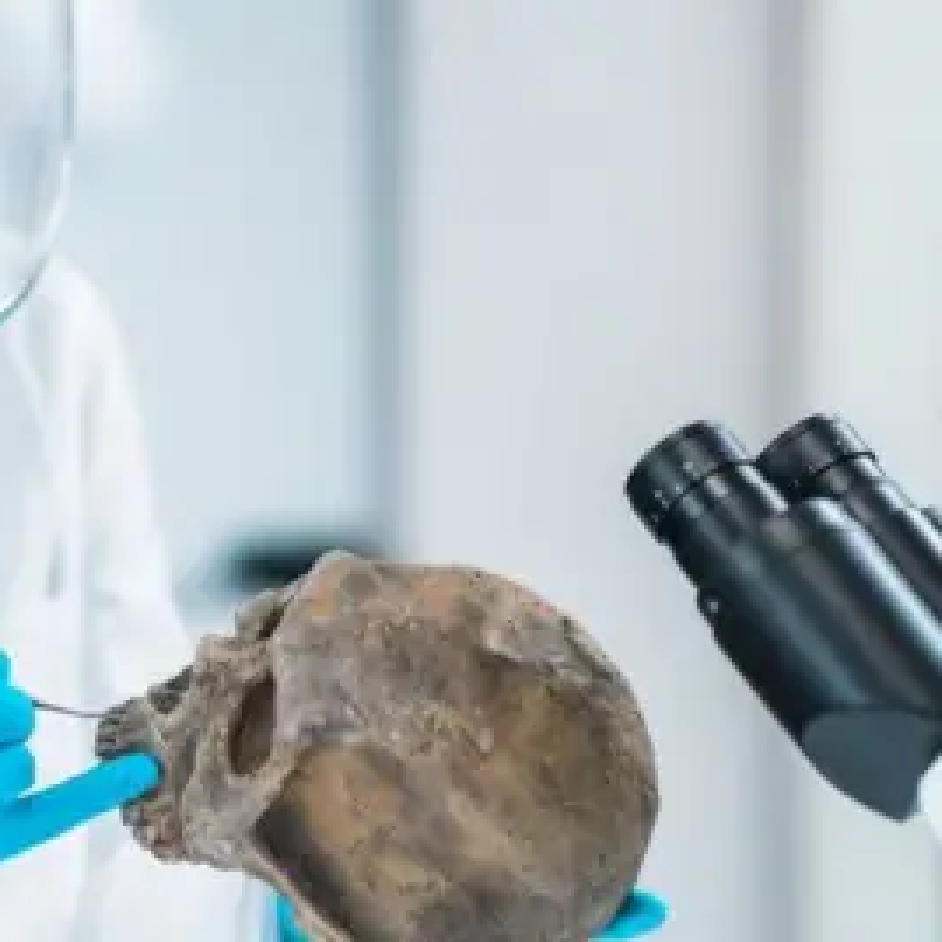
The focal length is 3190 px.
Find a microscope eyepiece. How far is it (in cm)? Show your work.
Position in the image: (702, 495)
Edge pixels: (667, 439), (733, 548)
Size in the image = √((733 - 667)² + (548 - 439)²) = 127 px
Real size ≈ 4.2 cm
Distance from the camera = focal length · real size / size in the image = 3190 · 4.2 / 127 = 105.5 cm
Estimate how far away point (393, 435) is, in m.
1.563
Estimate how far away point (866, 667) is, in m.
0.983
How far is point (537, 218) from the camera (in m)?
1.547
